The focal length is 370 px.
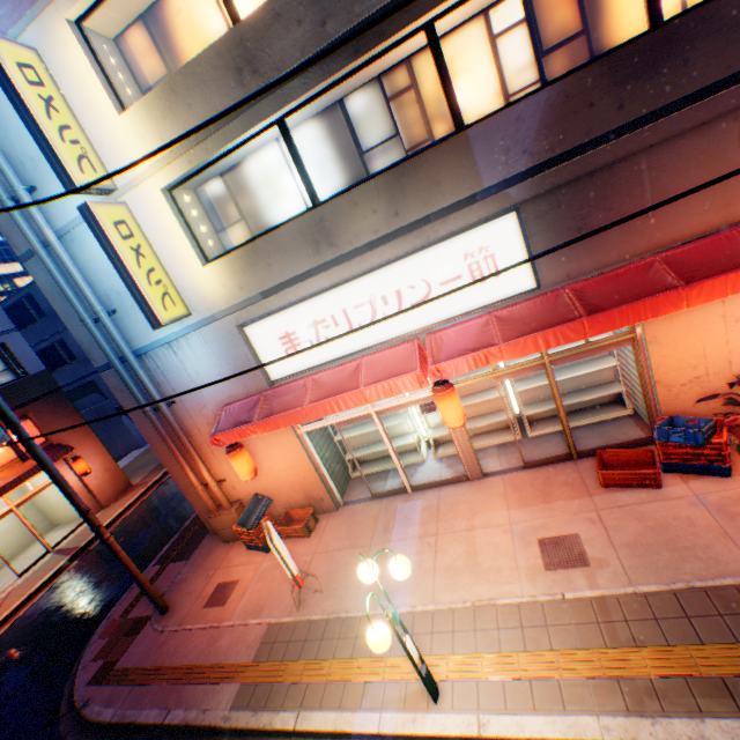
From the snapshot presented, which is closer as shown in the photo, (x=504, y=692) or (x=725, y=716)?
(x=725, y=716)

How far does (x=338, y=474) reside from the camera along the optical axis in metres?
10.4

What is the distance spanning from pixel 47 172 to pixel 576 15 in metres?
10.3

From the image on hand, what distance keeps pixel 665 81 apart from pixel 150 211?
9.03 metres

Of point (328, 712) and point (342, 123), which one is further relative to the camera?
point (342, 123)

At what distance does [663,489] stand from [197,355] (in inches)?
387

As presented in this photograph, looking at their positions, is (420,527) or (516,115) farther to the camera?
(420,527)

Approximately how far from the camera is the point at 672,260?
18.9 ft

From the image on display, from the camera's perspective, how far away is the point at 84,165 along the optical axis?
6.98 m

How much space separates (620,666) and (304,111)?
9.71 metres

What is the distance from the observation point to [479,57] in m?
6.35

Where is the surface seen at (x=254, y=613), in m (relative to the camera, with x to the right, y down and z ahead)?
(-2.41, 5.11, 7.77)

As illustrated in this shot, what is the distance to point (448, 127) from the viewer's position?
684 cm

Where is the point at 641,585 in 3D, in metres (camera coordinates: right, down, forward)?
(3.86, 3.07, 5.27)

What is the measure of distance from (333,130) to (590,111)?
4.44 meters

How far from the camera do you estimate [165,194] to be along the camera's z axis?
24.6 ft

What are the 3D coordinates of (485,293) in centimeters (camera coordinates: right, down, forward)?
(220, -147, 708)

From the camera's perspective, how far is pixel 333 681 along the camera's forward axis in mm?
5828

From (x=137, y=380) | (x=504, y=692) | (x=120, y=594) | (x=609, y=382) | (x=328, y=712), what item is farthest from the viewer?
(x=120, y=594)

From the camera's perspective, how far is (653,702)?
4160 millimetres

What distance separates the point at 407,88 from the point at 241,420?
7488 mm

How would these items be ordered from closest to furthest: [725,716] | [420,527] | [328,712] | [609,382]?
[725,716] < [328,712] < [420,527] < [609,382]

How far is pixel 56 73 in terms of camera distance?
6922 millimetres
